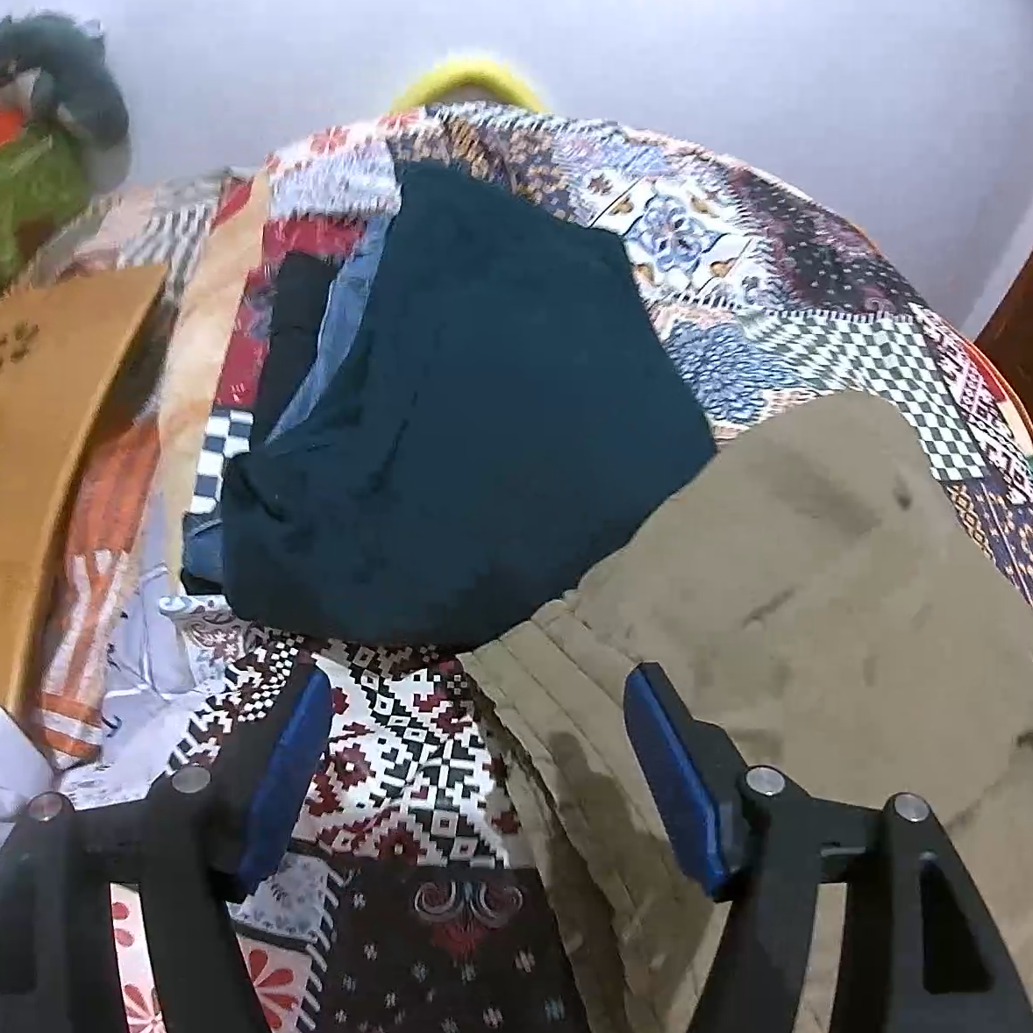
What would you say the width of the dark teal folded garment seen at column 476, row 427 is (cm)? It's about 16.6 cm across.
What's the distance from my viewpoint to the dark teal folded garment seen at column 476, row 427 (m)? 0.260 m or so.
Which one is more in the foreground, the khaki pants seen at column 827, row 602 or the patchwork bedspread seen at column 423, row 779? The khaki pants sits closer.
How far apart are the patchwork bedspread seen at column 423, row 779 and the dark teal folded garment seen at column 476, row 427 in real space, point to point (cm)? 16.3 cm or so.
